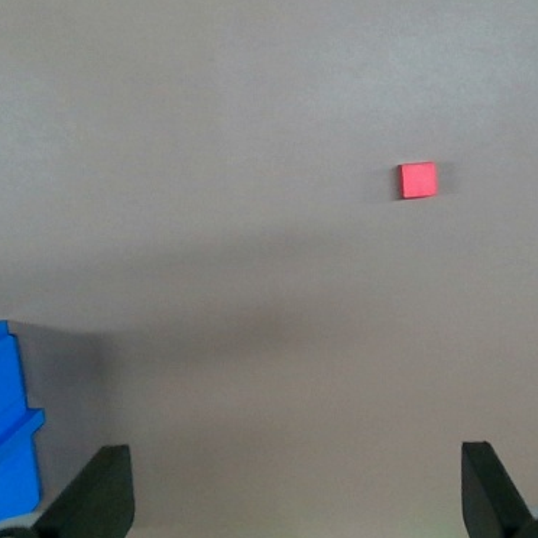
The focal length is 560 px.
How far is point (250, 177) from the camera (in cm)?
63.2
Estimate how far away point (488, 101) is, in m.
0.61
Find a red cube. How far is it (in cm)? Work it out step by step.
Pixel: (417, 180)
Opposite edges: (396, 182), (437, 178)
Apparent span = sqrt((437 - 396)^2 + (182 - 178)^2) = 41 px
Physical span ≈ 4.3 cm
Depth = focal length * physical span / apparent span = 560 * 4.3 / 41 = 58.7 cm
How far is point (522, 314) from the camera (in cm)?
65.8
